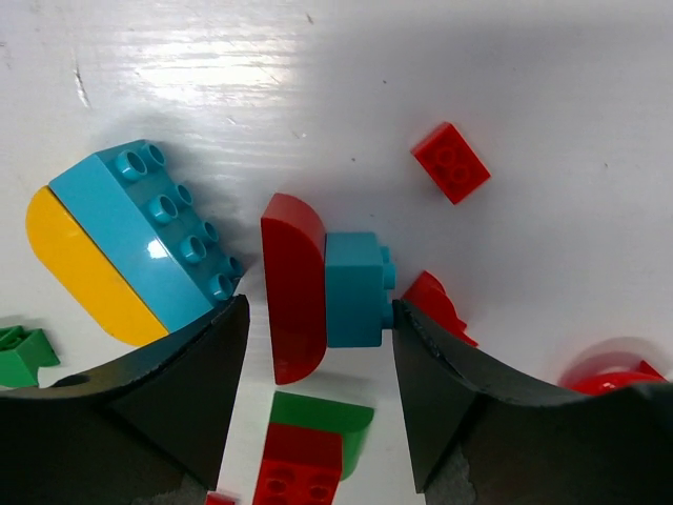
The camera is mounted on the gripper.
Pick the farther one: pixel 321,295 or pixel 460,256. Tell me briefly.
Between pixel 321,295 and pixel 460,256, the more distant from the lens is pixel 460,256.
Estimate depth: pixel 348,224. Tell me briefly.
From the viewpoint of this photo, pixel 348,224 is 15.9 centimeters away.
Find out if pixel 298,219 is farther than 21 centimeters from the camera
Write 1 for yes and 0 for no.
0
